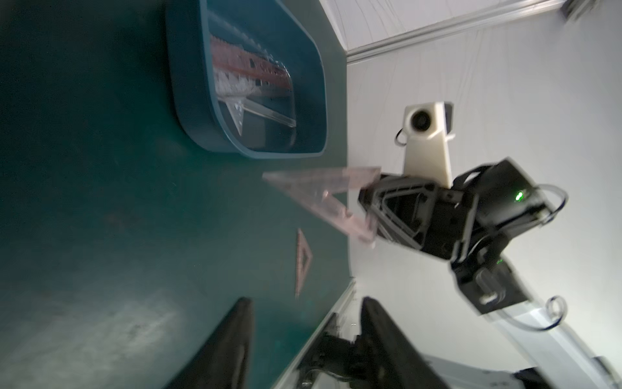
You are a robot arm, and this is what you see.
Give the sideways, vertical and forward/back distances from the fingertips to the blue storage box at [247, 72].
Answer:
Left: 7.9 centimetres, up: 8.8 centimetres, forward: 25.4 centimetres
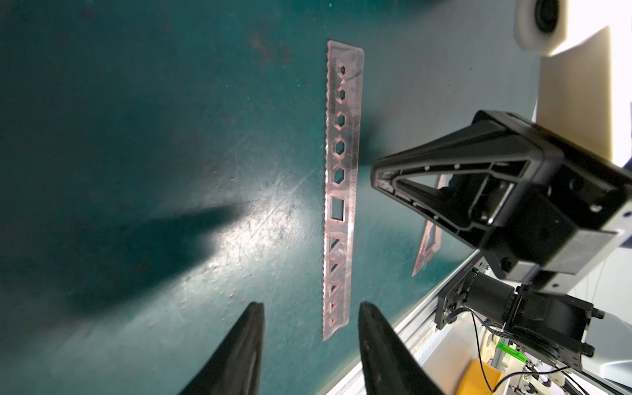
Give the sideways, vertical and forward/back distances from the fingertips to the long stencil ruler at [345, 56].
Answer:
Right: 2.0 centimetres, up: 9.6 centimetres, forward: 9.6 centimetres
